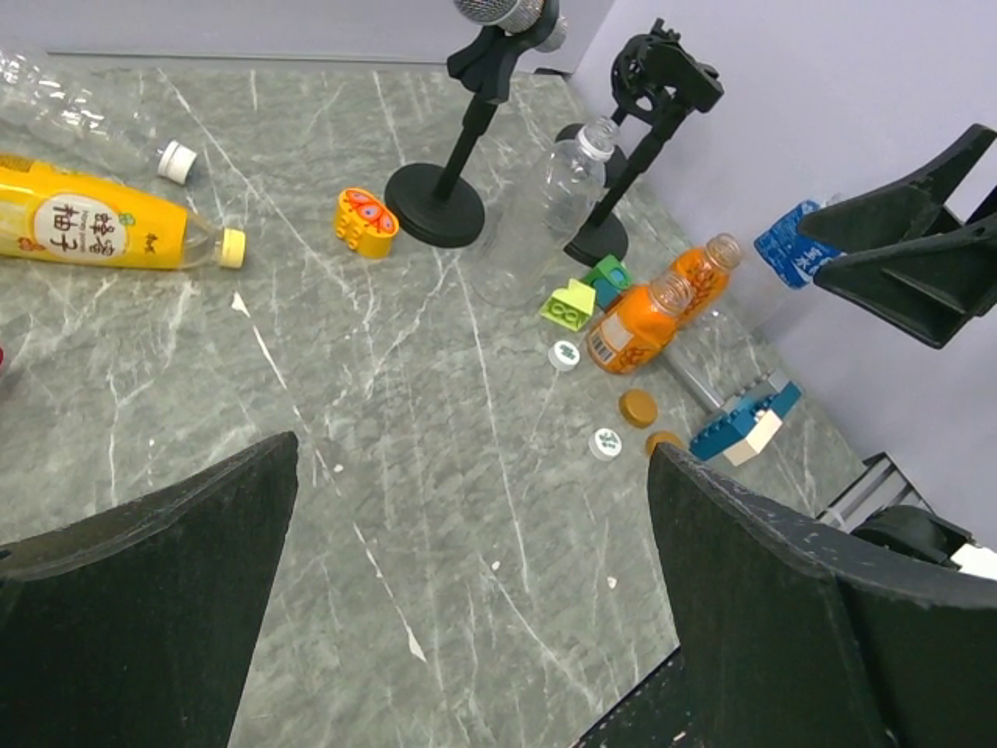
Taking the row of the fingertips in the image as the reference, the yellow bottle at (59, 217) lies above it.
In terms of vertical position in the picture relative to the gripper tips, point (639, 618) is further down.
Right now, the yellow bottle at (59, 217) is 41 cm from the gripper tips.
